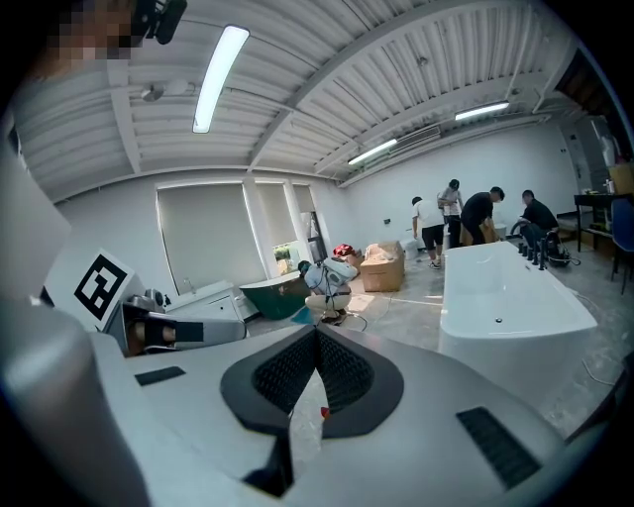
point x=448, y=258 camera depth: 3.8 feet.
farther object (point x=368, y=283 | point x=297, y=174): Point x=297, y=174.
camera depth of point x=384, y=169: 12.2 feet.
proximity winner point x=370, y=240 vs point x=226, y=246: Point x=226, y=246.
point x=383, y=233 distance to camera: 14.0 feet.
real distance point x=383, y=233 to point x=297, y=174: 9.7 feet.
